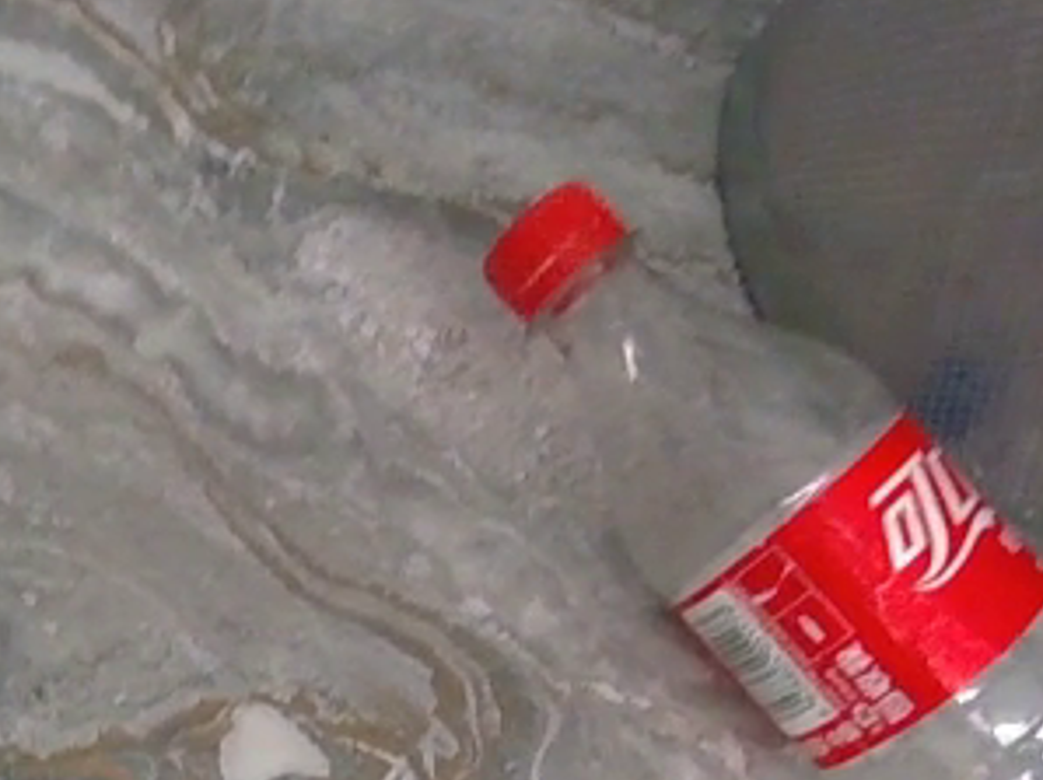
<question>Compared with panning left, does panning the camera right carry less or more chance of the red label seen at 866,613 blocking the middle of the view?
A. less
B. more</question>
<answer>B</answer>
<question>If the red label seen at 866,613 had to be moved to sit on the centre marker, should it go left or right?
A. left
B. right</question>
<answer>A</answer>
